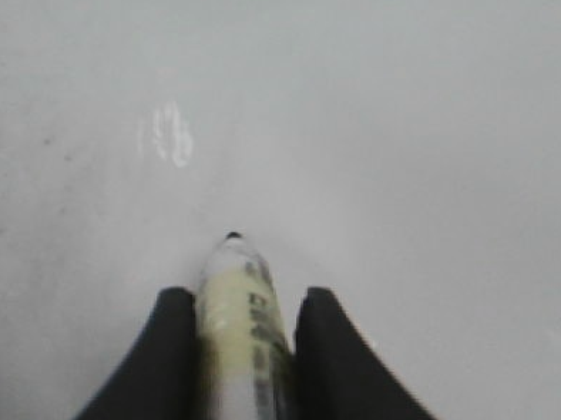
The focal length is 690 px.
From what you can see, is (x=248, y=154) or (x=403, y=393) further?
(x=248, y=154)

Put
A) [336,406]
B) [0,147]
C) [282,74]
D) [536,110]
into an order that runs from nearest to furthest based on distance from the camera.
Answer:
[336,406]
[536,110]
[282,74]
[0,147]

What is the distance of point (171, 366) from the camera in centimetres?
8.9

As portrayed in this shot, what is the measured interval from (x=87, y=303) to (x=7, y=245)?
33 mm

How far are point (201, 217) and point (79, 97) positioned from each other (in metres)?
0.057

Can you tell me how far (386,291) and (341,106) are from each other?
0.050 m

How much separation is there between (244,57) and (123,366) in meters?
0.123

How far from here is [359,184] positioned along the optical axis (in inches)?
7.05

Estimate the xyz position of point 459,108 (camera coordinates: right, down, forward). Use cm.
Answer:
(4.5, -2.5, 17.5)

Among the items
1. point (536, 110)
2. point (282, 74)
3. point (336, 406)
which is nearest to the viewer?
point (336, 406)

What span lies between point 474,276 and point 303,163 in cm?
5.1

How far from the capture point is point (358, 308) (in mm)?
174

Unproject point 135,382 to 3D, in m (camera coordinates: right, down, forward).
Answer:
(-0.017, 0.021, 0.086)

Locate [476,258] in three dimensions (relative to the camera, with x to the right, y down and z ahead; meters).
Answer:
(0.046, 0.011, 0.168)

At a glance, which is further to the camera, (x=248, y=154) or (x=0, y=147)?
(x=0, y=147)

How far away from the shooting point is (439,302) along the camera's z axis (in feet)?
0.553

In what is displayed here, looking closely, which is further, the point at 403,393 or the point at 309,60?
the point at 309,60

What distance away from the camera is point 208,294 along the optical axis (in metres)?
0.121

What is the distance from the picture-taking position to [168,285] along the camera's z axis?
0.617 ft

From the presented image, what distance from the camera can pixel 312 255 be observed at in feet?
0.588

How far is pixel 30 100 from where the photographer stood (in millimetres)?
213

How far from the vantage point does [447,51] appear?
0.179m

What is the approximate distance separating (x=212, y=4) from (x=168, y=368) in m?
0.138
